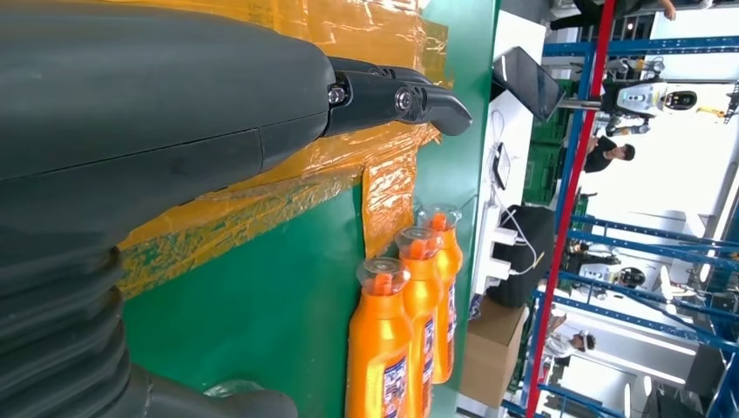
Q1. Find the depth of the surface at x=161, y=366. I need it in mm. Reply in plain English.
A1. 257 millimeters from the camera.

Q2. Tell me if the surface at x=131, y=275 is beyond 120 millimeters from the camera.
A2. yes

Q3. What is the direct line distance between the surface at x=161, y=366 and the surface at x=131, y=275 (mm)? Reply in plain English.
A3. I get 73 millimeters.

